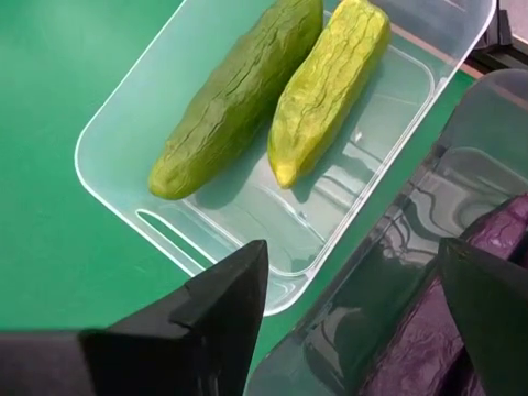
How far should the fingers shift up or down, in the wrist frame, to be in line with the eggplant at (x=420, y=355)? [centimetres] down: 7.9 cm
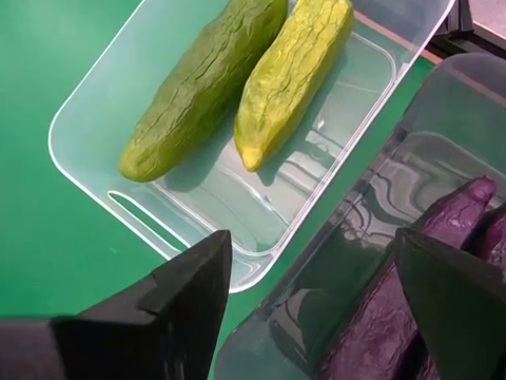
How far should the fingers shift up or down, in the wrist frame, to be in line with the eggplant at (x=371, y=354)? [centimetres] down: 8.3 cm
